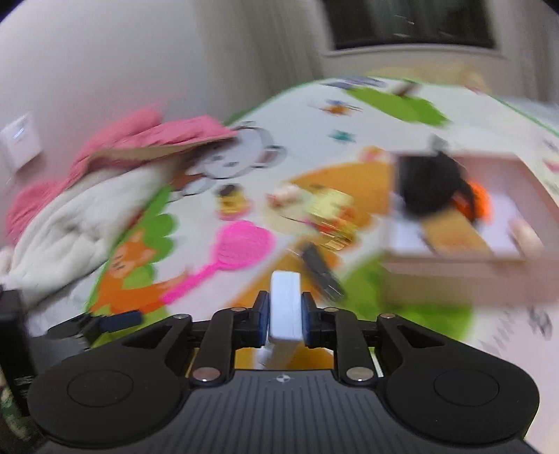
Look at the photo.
Depth reading at the spot at pixel x=477, y=221?
(1) 0.129 m
(2) 0.496 m
(3) 0.253 m
3

What is the depth value of the spot at pixel x=309, y=219?
(1) 0.643 m
(2) 1.168 m
(3) 0.354 m
(4) 2.120 m
3

How far off is the spot at pixel x=345, y=71 from whoever took this picture?
(1) 1.665 m
(2) 0.181 m
(3) 0.794 m
(4) 0.379 m
1

